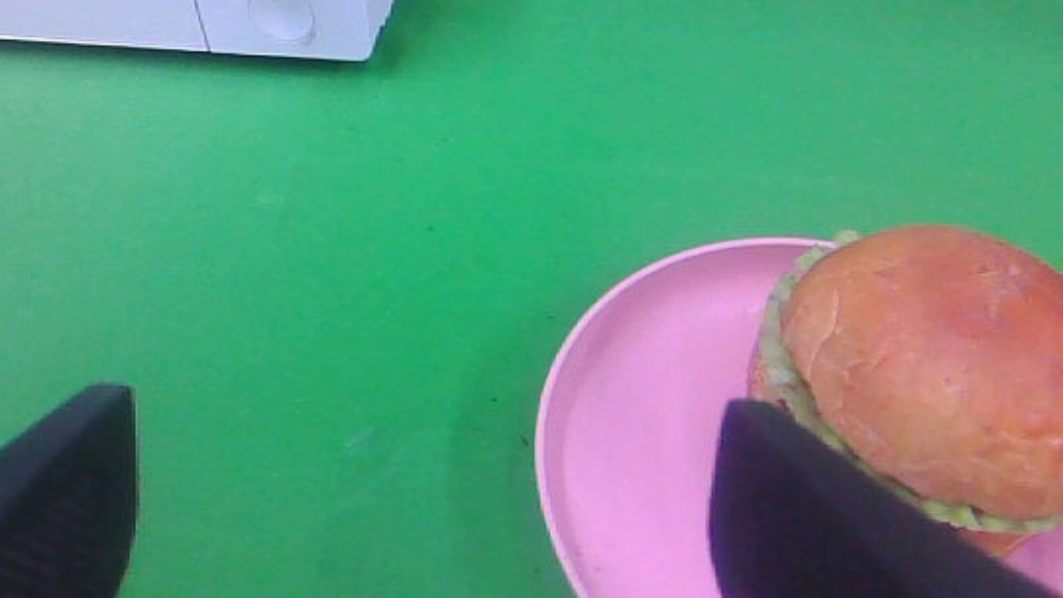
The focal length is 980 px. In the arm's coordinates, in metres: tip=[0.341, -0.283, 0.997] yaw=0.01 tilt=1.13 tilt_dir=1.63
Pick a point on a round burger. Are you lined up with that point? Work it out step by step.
Round burger: at (926, 357)
Where the gripper would land if lowered straight down: below the image
Offset right in the image: about 0.129 m
Offset up in the image: about 0.102 m
Image right, in the arm's axes = (cos(yaw), sin(yaw)) = (cos(0.01), sin(0.01)) = (1.000, 0.010)
Image up, in the arm's axes = (-sin(yaw), cos(yaw)) = (-0.010, 1.000)
Move = offset right * image right + offset up * image up = 0.129 * (1.000, 0.010) + 0.102 * (-0.010, 1.000) = (0.128, 0.103) m
New position = tip + move = (0.341, -0.283) + (0.128, 0.103) = (0.469, -0.180) m
Distance to move = sqrt(0.128^2 + 0.103^2) = 0.164 m
Lined up (within 0.02 m)? 0.164 >= 0.02, so no
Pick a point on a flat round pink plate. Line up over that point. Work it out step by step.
Flat round pink plate: at (649, 437)
Where the gripper would land if lowered straight down: below the image
Offset right in the image: about 0.063 m
Offset up in the image: about 0.136 m
Image right, in the arm's axes = (cos(yaw), sin(yaw)) = (cos(0.01), sin(0.01)) = (1.000, 0.010)
Image up, in the arm's axes = (-sin(yaw), cos(yaw)) = (-0.010, 1.000)
Move = offset right * image right + offset up * image up = 0.063 * (1.000, 0.010) + 0.136 * (-0.010, 1.000) = (0.062, 0.137) m
New position = tip + move = (0.341, -0.283) + (0.062, 0.137) = (0.403, -0.146) m
Distance to move = sqrt(0.062^2 + 0.137^2) = 0.150 m
Lined up to begin with (within 0.02 m)? 0.150 >= 0.02, so no
